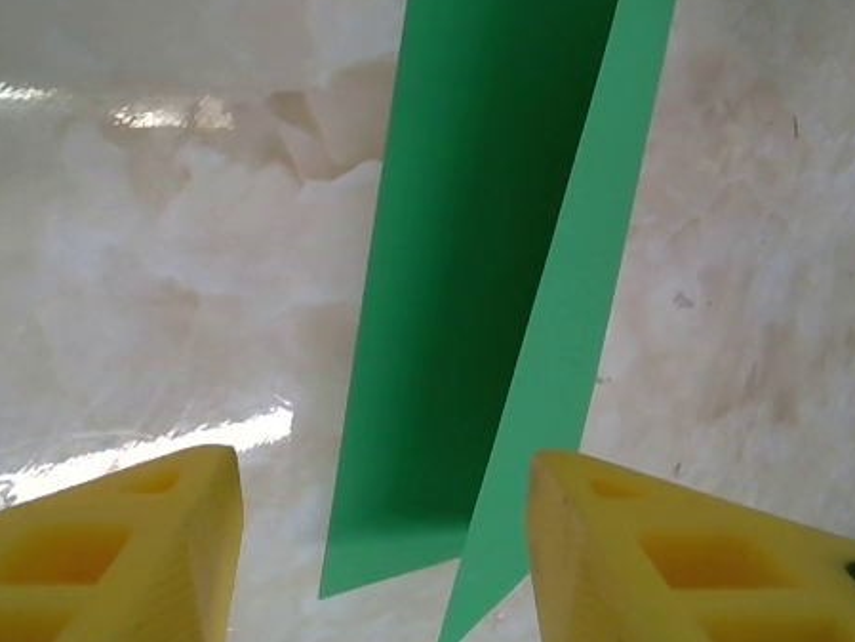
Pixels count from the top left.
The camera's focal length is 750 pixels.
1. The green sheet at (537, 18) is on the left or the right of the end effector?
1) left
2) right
2
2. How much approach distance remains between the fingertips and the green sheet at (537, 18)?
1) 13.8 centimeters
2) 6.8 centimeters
1
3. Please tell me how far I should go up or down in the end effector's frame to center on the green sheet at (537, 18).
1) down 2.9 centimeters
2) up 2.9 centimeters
2
